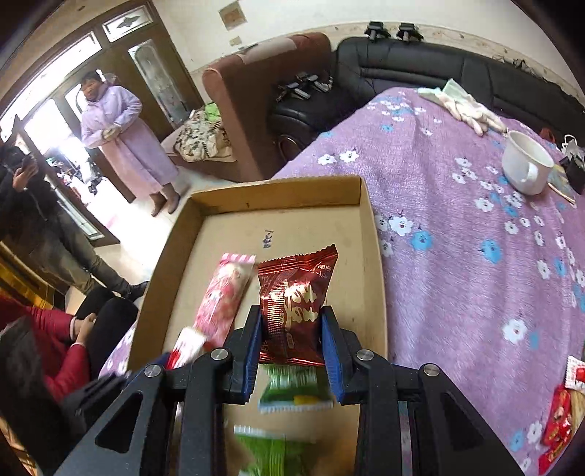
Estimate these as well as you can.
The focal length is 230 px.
viewer distance to the surface at x=474, y=266: 0.5 feet
viewer distance to the surface at x=128, y=208: 7.4 feet
viewer distance to the surface at x=177, y=110: 7.5 feet
viewer distance to the surface at x=463, y=296: 0.5 feet
